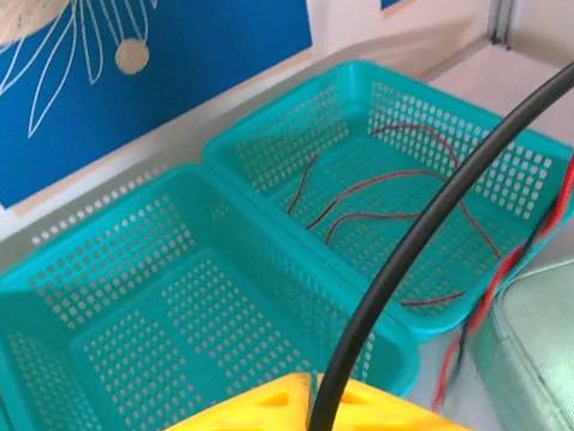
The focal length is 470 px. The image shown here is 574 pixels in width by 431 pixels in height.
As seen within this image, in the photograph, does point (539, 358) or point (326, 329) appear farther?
point (326, 329)

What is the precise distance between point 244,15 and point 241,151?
15.6 centimetres

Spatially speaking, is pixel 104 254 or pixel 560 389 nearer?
pixel 560 389

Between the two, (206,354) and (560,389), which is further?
(206,354)

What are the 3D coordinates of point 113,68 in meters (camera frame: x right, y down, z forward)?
(-0.178, -0.152, 0.496)

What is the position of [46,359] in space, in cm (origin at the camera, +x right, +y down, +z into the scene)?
(-23.2, 13.9, 46.2)

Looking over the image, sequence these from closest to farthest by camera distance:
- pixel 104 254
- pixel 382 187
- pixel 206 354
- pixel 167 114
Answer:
pixel 206 354 < pixel 104 254 < pixel 167 114 < pixel 382 187

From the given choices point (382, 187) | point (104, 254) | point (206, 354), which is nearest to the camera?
point (206, 354)

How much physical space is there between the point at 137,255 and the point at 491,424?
1.298ft

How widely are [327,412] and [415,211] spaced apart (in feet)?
1.707

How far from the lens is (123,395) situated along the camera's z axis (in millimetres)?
470

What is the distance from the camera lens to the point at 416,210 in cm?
56.6

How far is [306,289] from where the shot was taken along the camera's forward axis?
0.432 metres

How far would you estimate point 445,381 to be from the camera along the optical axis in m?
0.424

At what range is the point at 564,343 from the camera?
1.114 ft

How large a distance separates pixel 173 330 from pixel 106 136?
8.84 inches

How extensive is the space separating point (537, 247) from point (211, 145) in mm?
360

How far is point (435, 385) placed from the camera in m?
0.424

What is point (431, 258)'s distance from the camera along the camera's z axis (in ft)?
1.692

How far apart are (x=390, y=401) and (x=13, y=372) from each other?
411 millimetres

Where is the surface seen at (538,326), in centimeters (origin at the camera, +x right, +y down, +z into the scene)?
(19.3, 8.5, 35.2)

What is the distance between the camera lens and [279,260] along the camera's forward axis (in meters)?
0.451

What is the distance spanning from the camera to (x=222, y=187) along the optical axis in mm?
502
